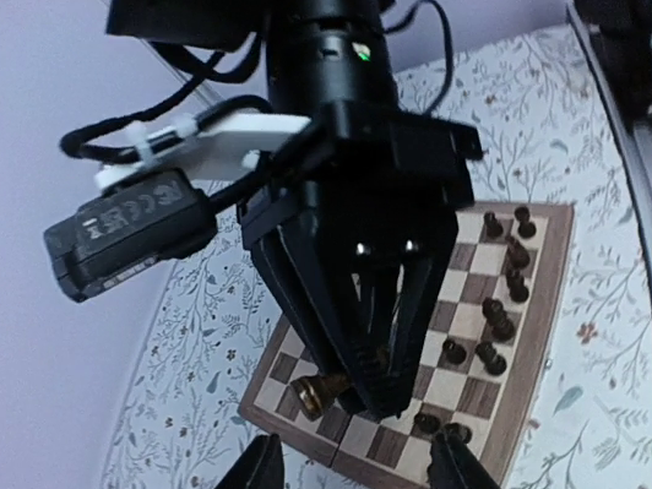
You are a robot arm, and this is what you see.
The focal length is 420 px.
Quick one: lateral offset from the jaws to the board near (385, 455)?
Maybe 2.3 centimeters right.
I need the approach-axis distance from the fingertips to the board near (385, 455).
14.4 centimeters.
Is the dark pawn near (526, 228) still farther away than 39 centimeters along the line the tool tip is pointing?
Nope.
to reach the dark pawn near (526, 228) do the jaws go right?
Yep.
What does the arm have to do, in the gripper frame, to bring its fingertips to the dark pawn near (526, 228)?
Go 15.1 centimeters right, 5.3 centimeters down and 26.2 centimeters forward.
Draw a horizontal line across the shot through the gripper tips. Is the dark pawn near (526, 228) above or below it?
The dark pawn near (526, 228) appears above the gripper tips in the shot.
